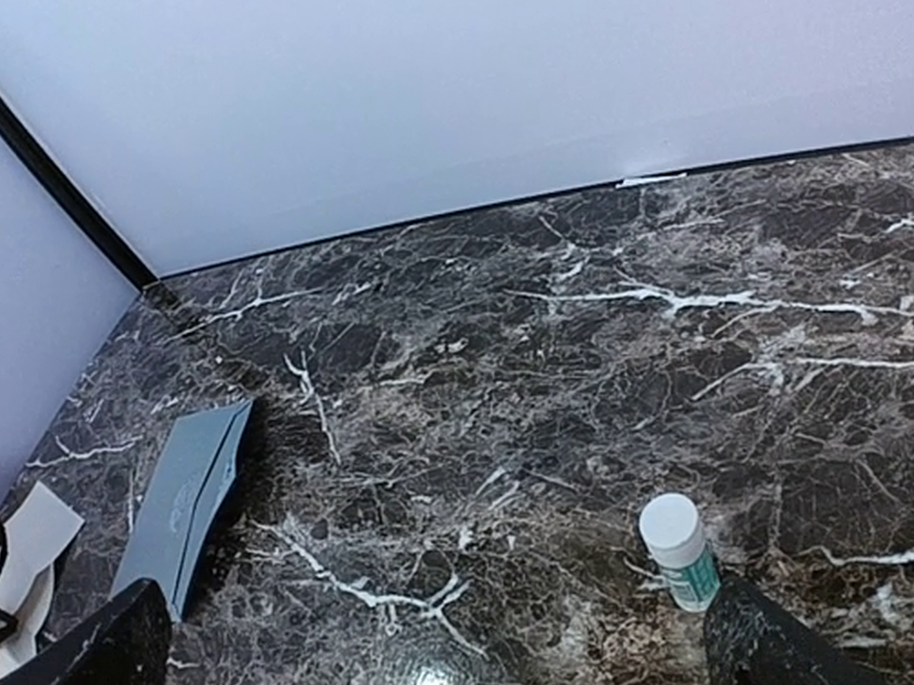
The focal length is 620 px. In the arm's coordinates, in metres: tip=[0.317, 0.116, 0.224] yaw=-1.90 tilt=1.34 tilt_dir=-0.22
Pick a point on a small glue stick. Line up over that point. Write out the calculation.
Small glue stick: at (667, 522)
Spot straight below the gripper: below the image
Error right in the image ≈ 0.034 m
Error up in the image ≈ 0.074 m
Image right, in the arm's axes = (cos(yaw), sin(yaw)) = (cos(-1.90), sin(-1.90)) = (-0.323, -0.946)
Image up, in the arm's axes = (-sin(yaw), cos(yaw)) = (0.946, -0.323)
Move = error right × image right + error up × image up = 0.034 × (-0.323, -0.946) + 0.074 × (0.946, -0.323) = (0.059, -0.056) m
Target = tip + move = (0.317, 0.116) + (0.059, -0.056) = (0.376, 0.060) m
Distance to move = √(0.059² + (-0.056)²) = 0.081 m
Lined up before the move (within 0.02 m)? 0.081 ≥ 0.02, so no
